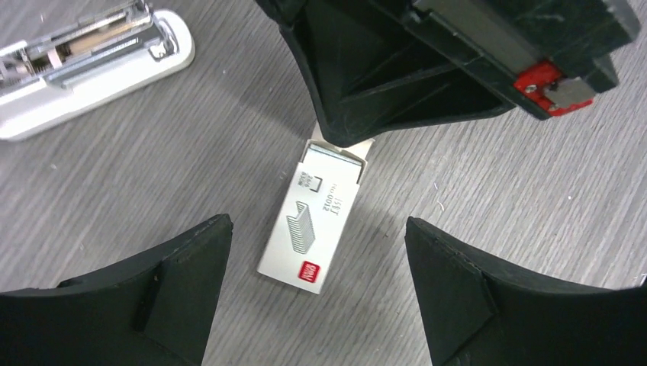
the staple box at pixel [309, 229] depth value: 15.4 centimeters
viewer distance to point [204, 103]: 17.0 centimeters
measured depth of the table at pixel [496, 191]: 17.6 centimeters
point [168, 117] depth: 16.8 centimeters
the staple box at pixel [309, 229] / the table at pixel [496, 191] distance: 10.3 centimeters
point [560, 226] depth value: 17.6 centimeters
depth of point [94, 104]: 16.0 centimeters
